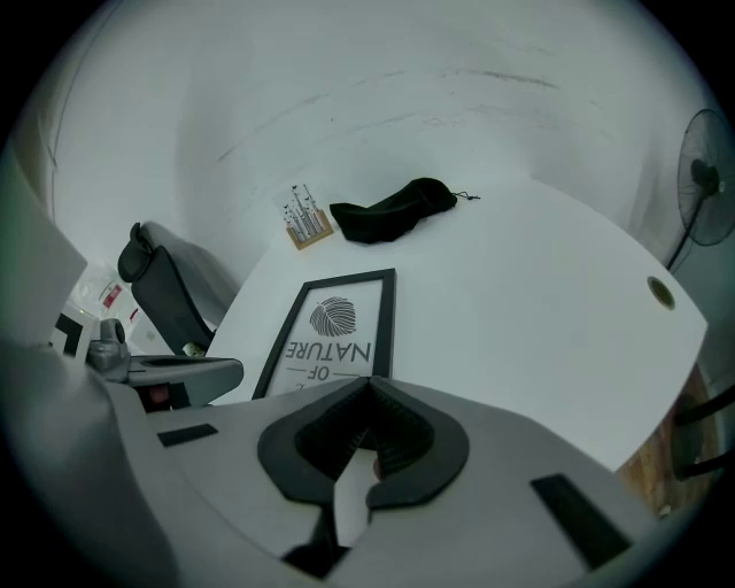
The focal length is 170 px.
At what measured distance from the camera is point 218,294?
2.212 ft

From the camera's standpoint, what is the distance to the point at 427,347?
0.162 metres

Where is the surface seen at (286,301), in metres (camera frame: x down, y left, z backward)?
(0.015, 0.143, -0.287)

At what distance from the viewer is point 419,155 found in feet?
1.191

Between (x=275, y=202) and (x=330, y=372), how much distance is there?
405 mm

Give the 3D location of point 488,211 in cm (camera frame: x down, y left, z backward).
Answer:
(-16.4, -24.4, -29.3)

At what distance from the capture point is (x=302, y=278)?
1.049 feet

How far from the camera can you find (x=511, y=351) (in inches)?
5.12

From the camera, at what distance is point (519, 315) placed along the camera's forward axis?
0.149 m

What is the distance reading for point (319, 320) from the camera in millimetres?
220

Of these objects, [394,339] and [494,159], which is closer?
[394,339]

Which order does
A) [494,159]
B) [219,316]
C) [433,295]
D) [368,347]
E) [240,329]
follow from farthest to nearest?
[219,316]
[494,159]
[240,329]
[433,295]
[368,347]

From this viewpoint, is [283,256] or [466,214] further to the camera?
[283,256]

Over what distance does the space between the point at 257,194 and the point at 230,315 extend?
34.3cm

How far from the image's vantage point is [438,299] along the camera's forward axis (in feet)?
0.646

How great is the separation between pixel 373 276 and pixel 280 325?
161 mm

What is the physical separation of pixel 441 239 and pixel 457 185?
0.890 ft

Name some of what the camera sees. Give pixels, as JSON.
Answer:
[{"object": "grommet", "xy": [659, 292]}]
